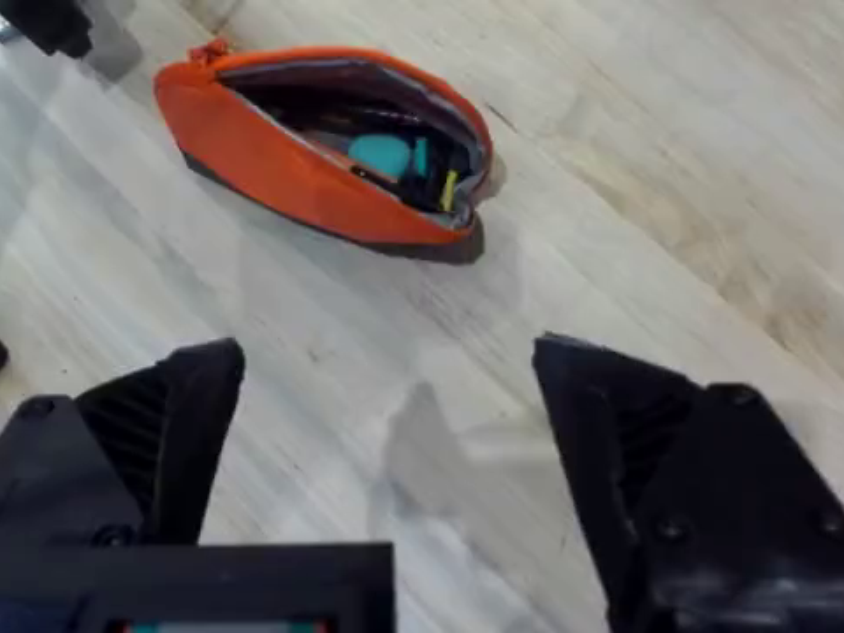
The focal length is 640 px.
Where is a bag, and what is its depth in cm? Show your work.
Location: (273, 162)
Endpoints: (298, 222), (355, 48)
Apparent size = √((355 − 298)² + (222 − 48)²) = 183 px
Actual size ≈ 11.3 cm
Distance = focal length × actual size / apparent size = 640 × 11.3 / 183 = 39.5 cm
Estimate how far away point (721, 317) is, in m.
0.402
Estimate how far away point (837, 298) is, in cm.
39.0
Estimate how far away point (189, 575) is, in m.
0.096
